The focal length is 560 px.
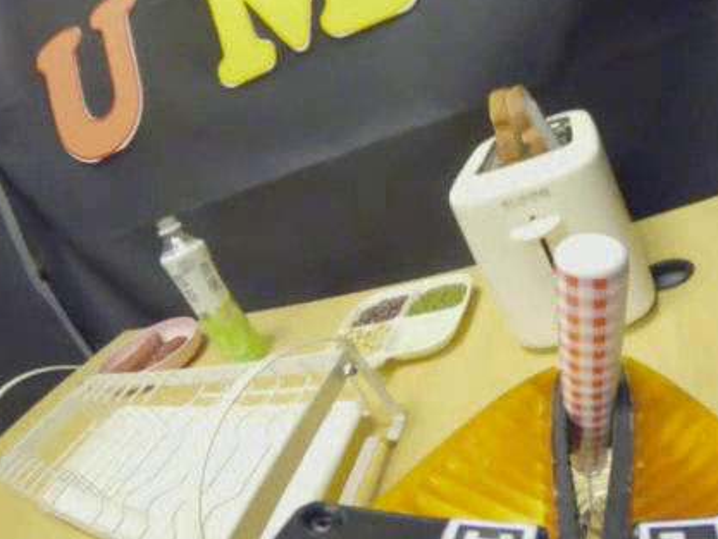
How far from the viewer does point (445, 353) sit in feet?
1.638

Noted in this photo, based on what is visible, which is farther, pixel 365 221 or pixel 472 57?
pixel 365 221

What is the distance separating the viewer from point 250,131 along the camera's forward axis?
0.820m

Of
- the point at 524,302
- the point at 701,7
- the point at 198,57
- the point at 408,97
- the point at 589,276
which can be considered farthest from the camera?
the point at 198,57

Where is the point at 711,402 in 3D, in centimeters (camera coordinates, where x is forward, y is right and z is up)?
(26.8, 19.0, -9.9)

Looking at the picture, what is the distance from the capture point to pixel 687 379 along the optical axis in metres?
0.300

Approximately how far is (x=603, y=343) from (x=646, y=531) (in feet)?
0.145

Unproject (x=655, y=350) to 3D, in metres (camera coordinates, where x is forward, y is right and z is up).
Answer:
(0.349, 0.200, -0.073)

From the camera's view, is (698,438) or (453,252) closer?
(698,438)

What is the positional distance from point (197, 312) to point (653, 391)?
0.615 m

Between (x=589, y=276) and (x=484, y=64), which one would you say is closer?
(x=589, y=276)

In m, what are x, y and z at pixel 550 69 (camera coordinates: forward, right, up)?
(0.620, 0.230, 0.286)

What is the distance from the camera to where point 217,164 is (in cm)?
86.6

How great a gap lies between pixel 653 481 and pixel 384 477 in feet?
0.955

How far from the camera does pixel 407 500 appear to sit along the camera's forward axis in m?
0.096

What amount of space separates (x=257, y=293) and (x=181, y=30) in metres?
0.498

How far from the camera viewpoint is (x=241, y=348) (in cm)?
68.7

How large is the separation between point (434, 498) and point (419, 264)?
2.366 ft

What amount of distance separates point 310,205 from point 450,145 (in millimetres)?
241

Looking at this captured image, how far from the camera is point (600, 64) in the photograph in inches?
23.34

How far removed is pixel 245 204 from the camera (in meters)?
0.875

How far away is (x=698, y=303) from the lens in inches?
14.71

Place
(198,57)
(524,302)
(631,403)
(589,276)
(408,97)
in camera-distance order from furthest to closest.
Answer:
(198,57)
(408,97)
(524,302)
(631,403)
(589,276)
